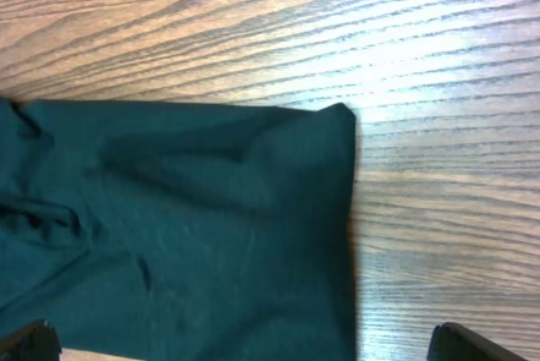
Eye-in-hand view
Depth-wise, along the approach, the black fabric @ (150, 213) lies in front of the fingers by 0.191 m.
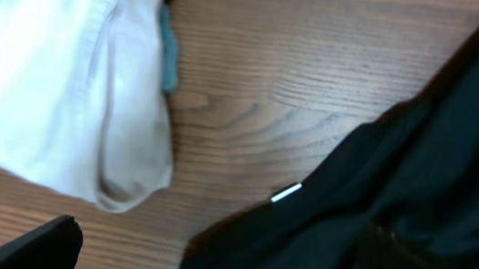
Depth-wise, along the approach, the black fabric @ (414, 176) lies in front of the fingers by 0.102 m.
